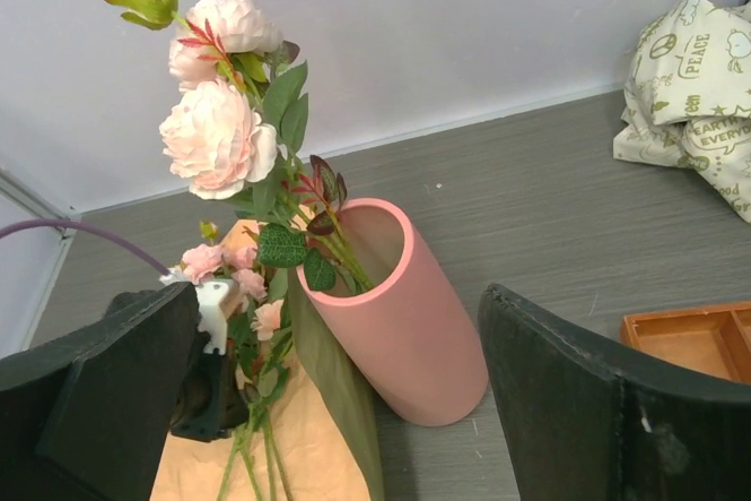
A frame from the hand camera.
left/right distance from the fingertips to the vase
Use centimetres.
Right by 4.6 centimetres
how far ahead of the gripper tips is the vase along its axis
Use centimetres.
About 8.9 centimetres
